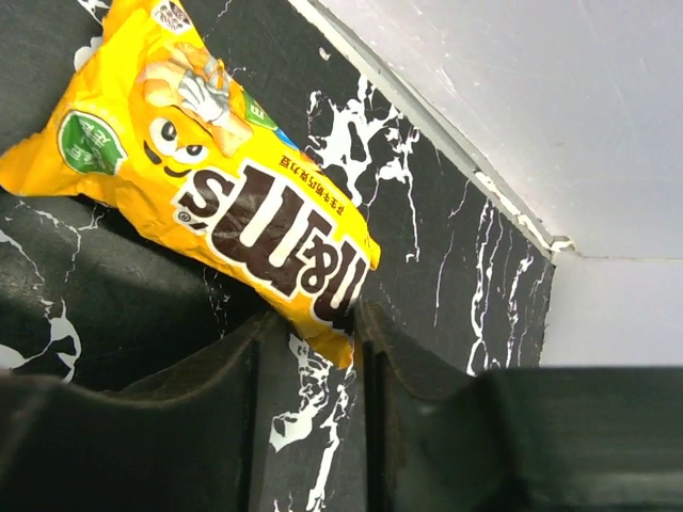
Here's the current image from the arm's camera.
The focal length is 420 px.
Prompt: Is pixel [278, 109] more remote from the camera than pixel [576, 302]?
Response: nope

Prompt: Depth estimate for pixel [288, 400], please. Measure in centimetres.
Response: Around 16 cm.

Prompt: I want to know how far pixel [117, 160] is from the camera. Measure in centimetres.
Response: Pixel [117, 160] sits about 9 cm away.

